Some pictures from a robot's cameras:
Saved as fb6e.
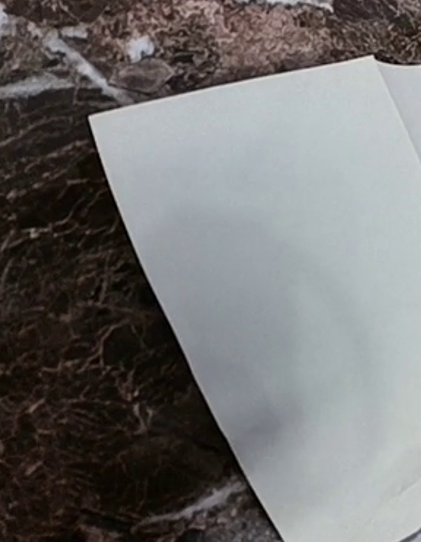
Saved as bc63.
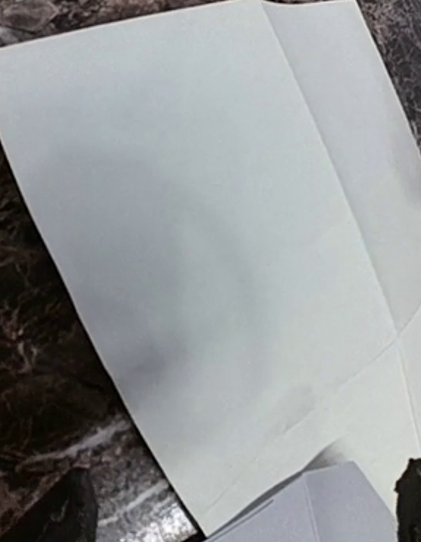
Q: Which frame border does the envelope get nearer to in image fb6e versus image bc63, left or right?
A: right
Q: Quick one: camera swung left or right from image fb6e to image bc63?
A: right
